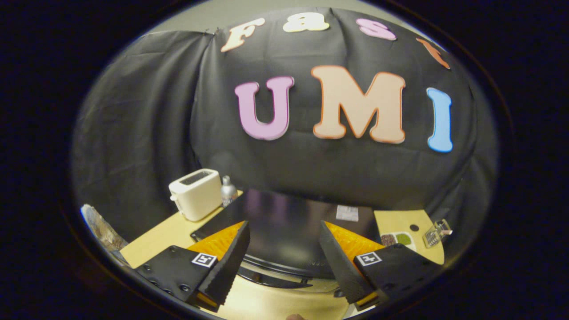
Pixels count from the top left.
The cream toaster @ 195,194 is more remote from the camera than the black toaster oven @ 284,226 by 189 mm.
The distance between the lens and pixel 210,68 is 588 mm.
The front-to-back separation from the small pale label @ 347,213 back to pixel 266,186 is 466 mm.
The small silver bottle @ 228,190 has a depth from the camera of 476 mm.
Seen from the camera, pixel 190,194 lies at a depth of 418 mm.
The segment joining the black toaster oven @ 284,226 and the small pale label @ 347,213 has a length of 140 mm.
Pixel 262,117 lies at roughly 609 mm from the camera.
